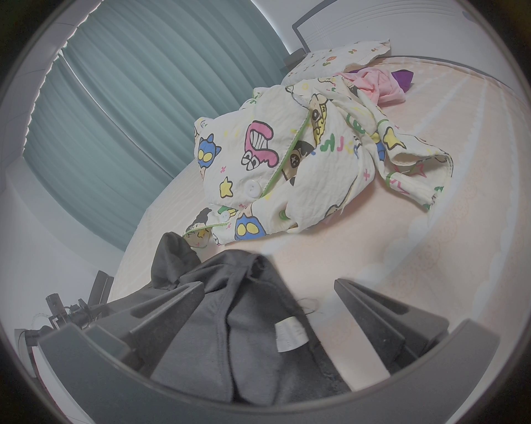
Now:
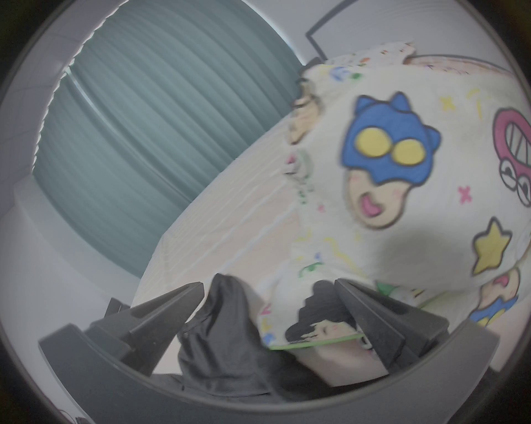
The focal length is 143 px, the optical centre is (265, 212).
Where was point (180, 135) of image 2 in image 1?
[165, 116]
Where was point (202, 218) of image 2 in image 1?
[178, 191]
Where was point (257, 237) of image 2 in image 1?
[203, 199]
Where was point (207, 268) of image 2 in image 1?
[175, 221]
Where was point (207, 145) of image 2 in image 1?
[190, 126]
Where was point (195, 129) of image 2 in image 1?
[180, 111]
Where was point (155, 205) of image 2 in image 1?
[140, 182]
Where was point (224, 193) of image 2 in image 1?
[196, 171]
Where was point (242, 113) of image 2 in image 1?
[224, 97]
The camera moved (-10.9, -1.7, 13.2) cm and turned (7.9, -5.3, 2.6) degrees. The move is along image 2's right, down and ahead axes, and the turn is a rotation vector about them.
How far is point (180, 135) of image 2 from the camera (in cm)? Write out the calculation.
In image 1: (165, 116)
Lens distortion: too large to triangulate
Estimated depth ≈ 104.3 cm
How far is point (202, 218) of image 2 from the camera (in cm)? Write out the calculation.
In image 1: (178, 191)
Lens distortion: too large to triangulate
Estimated depth ≈ 49.5 cm
